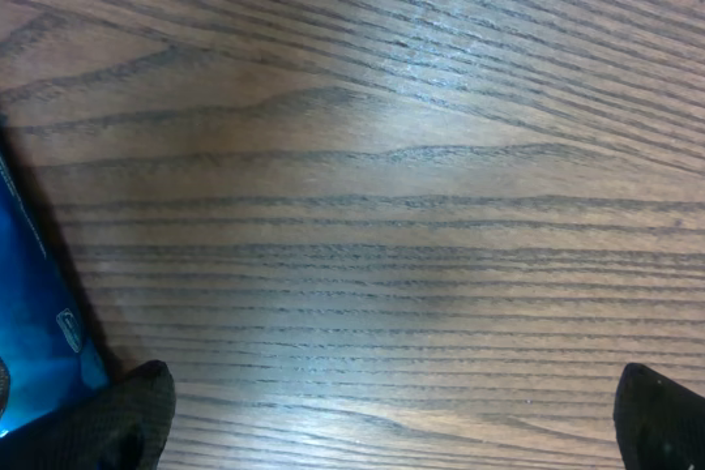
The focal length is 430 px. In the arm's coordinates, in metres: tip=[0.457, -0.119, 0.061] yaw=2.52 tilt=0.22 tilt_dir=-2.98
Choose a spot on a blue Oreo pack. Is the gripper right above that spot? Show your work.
Blue Oreo pack: at (37, 371)
Going straight down, the gripper lands at: (358, 273)
Offset right in the picture ≈ -0.098 m
Offset up in the picture ≈ -0.016 m
Picture right, in the arm's axes = (cos(yaw), sin(yaw)) = (cos(2.52), sin(2.52)) = (-0.813, 0.582)
Picture up, in the arm's axes = (-sin(yaw), cos(yaw)) = (-0.582, -0.813)
Move = offset right · picture right + offset up · picture up = -0.098 · (-0.813, 0.582) + (-0.016) · (-0.582, -0.813) = (0.089, -0.044) m
New position = tip + move = (0.457, -0.119) + (0.089, -0.044) = (0.546, -0.163) m
Distance to move = √(0.089² + (-0.044)²) = 0.099 m
Lined up (within 0.02 m)? 0.099 ≥ 0.02, so no
